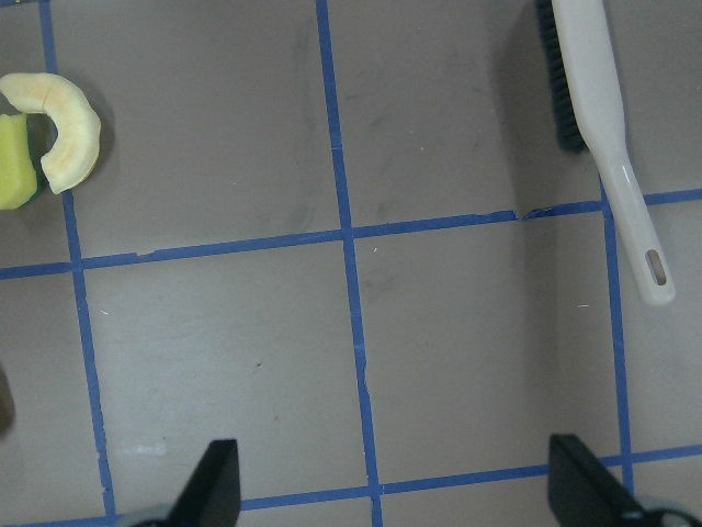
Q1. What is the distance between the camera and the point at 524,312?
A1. 0.464 metres

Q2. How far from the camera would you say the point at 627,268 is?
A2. 0.463 metres

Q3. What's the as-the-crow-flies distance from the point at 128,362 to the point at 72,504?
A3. 0.144 metres

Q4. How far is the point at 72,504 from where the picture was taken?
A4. 0.467 metres

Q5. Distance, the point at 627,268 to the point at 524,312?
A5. 0.102 metres

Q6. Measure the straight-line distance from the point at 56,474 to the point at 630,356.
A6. 0.541 metres

